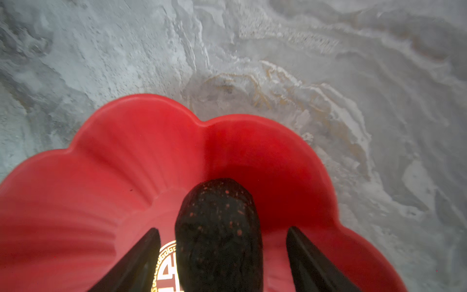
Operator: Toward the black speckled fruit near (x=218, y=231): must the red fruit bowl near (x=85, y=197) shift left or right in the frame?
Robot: right
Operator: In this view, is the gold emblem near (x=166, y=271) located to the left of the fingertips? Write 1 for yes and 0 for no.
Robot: 1
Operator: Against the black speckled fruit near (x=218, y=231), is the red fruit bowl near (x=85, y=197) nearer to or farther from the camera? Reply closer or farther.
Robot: farther
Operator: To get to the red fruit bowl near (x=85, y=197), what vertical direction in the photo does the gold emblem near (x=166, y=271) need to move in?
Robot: up
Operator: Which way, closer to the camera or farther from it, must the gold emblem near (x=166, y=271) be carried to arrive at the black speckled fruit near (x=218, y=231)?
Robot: closer
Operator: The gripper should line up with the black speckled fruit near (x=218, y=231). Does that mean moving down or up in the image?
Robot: up
